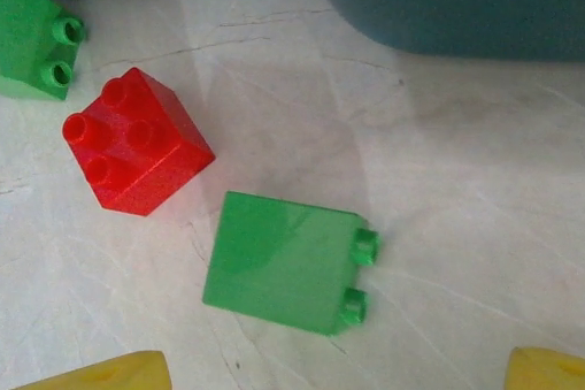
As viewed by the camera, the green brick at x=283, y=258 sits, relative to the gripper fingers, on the left.
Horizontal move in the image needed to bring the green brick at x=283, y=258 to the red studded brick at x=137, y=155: left.
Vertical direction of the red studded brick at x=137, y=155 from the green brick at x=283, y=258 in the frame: up
